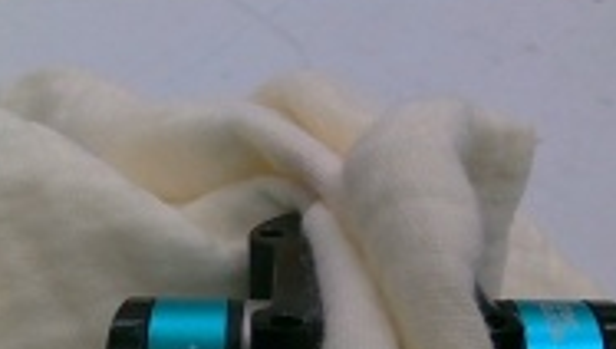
1. Need the closer of the point at (93, 8) and the cream cloth at (1, 255) to the camera.
Options: the point at (93, 8) | the cream cloth at (1, 255)
the cream cloth at (1, 255)
2. Is the point at (248, 337) nearer than 200mm to the camera or not?
Options: No | Yes
Yes
3. Depth reading at the point at (508, 47)?
Options: 48mm | 148mm | 84mm | 260mm
260mm
4. From where the camera stands, is the point at (212, 123) or the point at (215, 311) closer?
Options: the point at (212, 123) | the point at (215, 311)
the point at (215, 311)
5. Tell me how far into the scene the point at (261, 245) sits, measured from the camera.
Options: 64mm | 97mm | 146mm | 221mm
97mm
6. Give the depth of the point at (21, 156) relative to the camera.
Options: 142mm | 95mm | 211mm
95mm
7. Not the pixel distance, the real one: how far is the point at (212, 123) from the cream cloth at (1, 255)?
Options: 19mm | 35mm
35mm
8. How much is the distance from the point at (21, 156) to the point at (248, 337)?
Options: 26mm | 39mm
39mm
